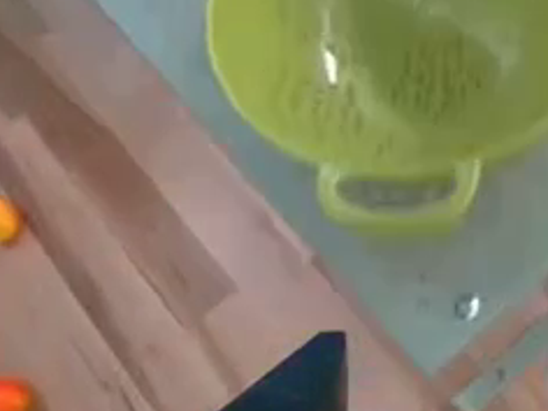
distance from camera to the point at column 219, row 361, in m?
0.474

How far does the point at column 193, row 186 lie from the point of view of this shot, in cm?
52.8

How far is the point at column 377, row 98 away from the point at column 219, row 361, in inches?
9.3

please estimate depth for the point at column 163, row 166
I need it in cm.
54.3

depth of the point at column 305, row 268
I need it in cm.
47.8

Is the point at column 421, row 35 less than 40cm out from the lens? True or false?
True

